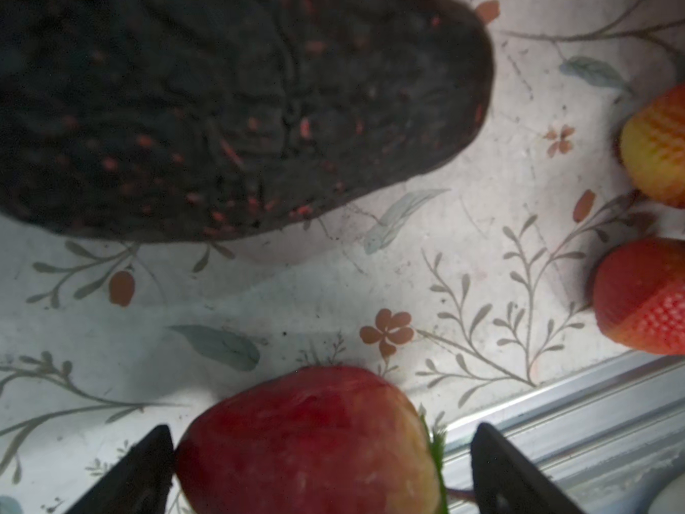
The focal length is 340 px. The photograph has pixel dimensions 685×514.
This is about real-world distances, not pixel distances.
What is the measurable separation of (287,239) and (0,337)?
0.09 meters

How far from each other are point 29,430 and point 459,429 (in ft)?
0.51

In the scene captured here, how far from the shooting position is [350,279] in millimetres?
113

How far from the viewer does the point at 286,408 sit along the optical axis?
0.10 meters

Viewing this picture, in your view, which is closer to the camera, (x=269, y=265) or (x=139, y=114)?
(x=139, y=114)

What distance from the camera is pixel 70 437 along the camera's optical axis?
10.8 cm

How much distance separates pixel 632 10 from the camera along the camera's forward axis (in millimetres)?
105

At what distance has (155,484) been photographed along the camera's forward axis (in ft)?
0.27

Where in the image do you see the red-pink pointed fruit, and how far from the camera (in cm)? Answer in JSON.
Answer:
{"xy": [308, 455], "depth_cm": 8.7}

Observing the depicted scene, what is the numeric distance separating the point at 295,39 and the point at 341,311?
8.4 cm

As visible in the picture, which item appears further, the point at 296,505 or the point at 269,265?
the point at 269,265

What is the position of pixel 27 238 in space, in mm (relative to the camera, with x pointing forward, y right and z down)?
(86, -85, -5)

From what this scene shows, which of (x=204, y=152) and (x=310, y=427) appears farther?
(x=310, y=427)

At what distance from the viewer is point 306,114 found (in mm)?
49

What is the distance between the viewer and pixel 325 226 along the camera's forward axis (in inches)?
4.12

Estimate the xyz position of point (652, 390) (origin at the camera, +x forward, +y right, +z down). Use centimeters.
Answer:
(16.9, 14.3, 5.7)

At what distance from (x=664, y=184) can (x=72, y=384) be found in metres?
0.19

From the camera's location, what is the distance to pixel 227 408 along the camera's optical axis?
0.323 feet
